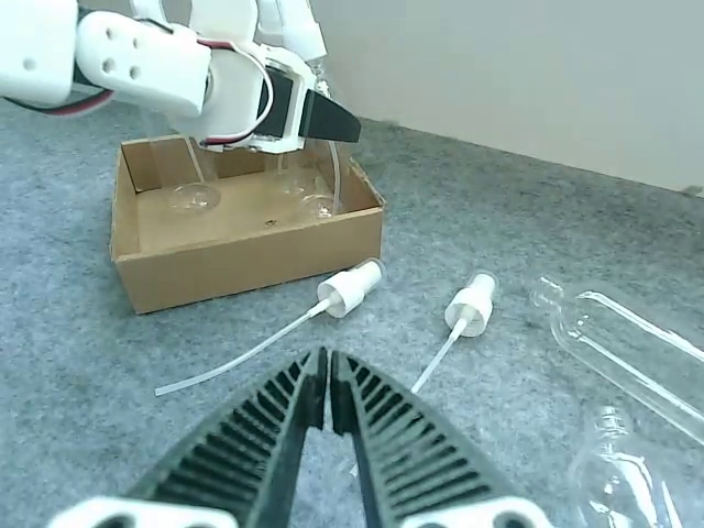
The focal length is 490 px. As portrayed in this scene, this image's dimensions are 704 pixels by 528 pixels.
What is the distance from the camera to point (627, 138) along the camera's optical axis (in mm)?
399

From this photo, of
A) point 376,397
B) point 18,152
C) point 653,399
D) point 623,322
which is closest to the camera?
point 376,397

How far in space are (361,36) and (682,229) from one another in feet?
1.039

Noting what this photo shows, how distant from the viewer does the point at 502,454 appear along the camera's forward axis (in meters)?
0.223

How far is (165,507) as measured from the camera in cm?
7.2

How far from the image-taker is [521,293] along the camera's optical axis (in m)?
0.306

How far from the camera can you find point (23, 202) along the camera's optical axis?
1.245 feet

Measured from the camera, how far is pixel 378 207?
1.001ft

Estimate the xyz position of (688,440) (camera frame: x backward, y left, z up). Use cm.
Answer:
(-22.9, -15.0, -8.1)

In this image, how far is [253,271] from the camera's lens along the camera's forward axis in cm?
29.2

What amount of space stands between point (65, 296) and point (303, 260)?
14.4cm

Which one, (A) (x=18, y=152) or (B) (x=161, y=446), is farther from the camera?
(A) (x=18, y=152)

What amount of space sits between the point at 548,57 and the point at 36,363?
0.406m

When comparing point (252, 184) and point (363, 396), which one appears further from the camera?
point (252, 184)

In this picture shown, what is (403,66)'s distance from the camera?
46.0 centimetres

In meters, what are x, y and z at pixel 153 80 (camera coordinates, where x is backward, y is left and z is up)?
(-0.188, 0.080, 0.070)

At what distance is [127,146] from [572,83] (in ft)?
1.137
